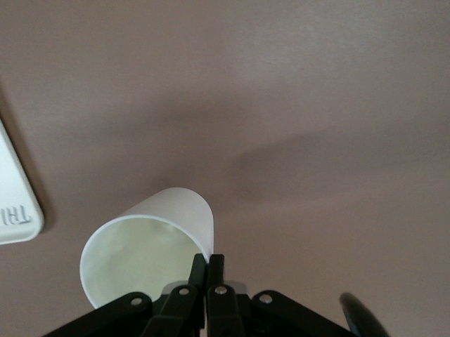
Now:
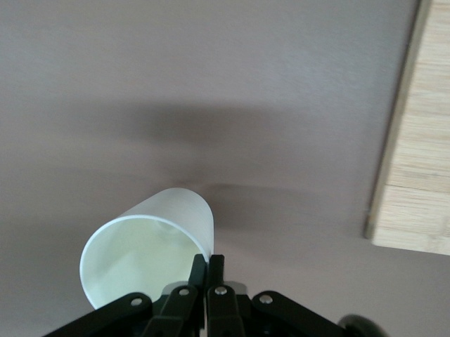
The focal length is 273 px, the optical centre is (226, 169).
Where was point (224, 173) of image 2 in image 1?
[413, 137]
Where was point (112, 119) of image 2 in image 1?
[306, 125]
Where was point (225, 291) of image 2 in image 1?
on the gripper
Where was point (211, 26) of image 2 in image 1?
[383, 17]
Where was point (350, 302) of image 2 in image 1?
out of view
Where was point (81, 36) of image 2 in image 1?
[268, 65]
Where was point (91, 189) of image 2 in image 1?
[296, 189]
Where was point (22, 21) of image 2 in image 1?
[215, 70]
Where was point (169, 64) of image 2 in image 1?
[350, 62]
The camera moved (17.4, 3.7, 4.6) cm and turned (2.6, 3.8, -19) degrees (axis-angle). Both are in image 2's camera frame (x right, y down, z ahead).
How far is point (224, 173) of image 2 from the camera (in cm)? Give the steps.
In image 1: (413, 137)
Lens distortion: small
Corrected for the turn = (413, 137) rotated by (-2.6, -3.8, 19) degrees = (386, 207)
Parallax in x = 386 - 224 = 162 px
Pixels from centre = 386 - 226 = 160 px
Depth = (focal length × move right - pixels from centre × move ahead) / parallax = (273 × 17.4 - 160 × 4.6) / 162 = (4750.2 - 736) / 162 = 4014.2 / 162 = 24.8 cm
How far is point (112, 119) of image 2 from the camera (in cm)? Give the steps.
In image 1: (306, 125)
Lens distortion: small
Corrected for the turn = (306, 125) rotated by (-2.6, -3.8, 19) degrees = (294, 163)
Parallax in x = 294 - 112 = 182 px
Pixels from centre = 294 - 226 = 68 px
Depth = (focal length × move right - pixels from centre × move ahead) / parallax = (273 × 17.4 - 68 × 4.6) / 182 = (4750.2 - 312.8) / 182 = 4437.4 / 182 = 24.4 cm
